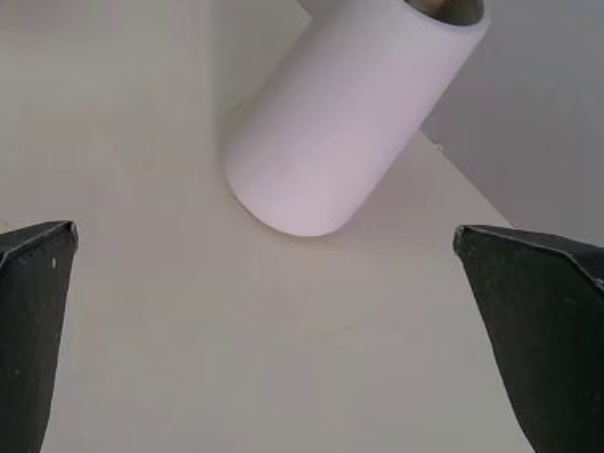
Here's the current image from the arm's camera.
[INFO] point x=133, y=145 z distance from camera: 32.5 cm
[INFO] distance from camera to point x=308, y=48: 28.6 cm
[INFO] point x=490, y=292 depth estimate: 10.0 cm
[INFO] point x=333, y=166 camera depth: 30.6 cm
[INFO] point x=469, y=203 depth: 42.3 cm
